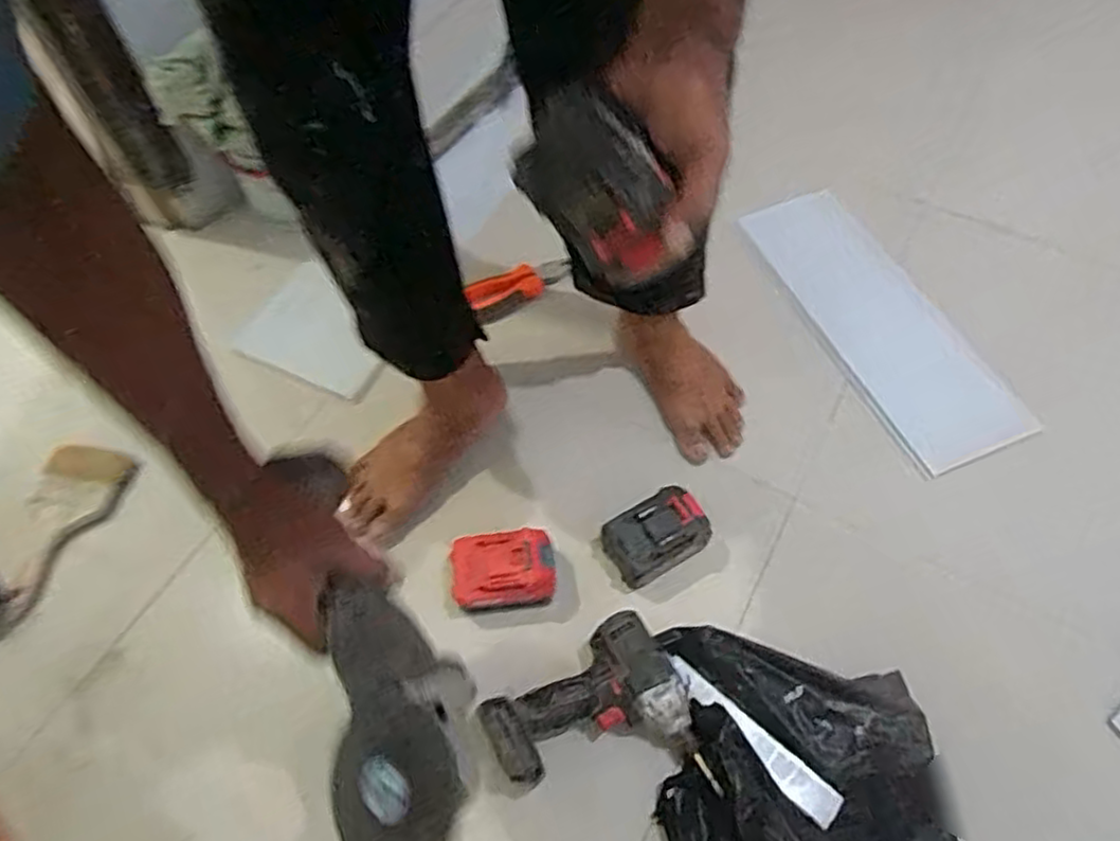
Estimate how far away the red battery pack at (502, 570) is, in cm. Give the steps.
Edge pixels: (449, 568), (556, 568)
Physical size across the view ≈ 12.1 cm
Apparent size = 556 - 449 = 107 px
Focal length ≈ 730 px
Distance from the camera = focal length · physical size / apparent size = 730 · 12.1 / 107 = 82.6 cm
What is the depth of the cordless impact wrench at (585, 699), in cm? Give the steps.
Edge pixels: (493, 753), (676, 670)
Physical size across the view ≈ 20.5 cm
Apparent size = √((676 - 493)² + (753 - 670)²) = 201 px
Distance from the camera = focal length · physical size / apparent size = 730 · 20.5 / 201 = 74.5 cm
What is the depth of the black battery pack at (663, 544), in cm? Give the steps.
Edge pixels: (612, 562), (701, 507)
Physical size across the view ≈ 12.2 cm
Apparent size = √((701 - 612)² + (562 - 507)²) = 105 px
Distance from the camera = focal length · physical size / apparent size = 730 · 12.2 / 105 = 84.8 cm
